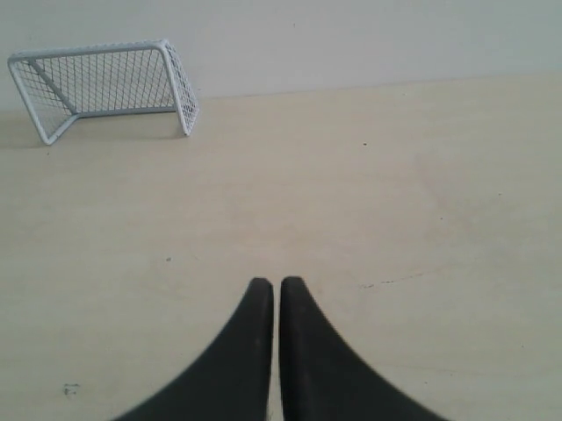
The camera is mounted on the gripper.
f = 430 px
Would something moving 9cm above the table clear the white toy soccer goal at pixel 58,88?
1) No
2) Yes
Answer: 1
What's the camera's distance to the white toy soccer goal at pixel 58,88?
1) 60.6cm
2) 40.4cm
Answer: 1
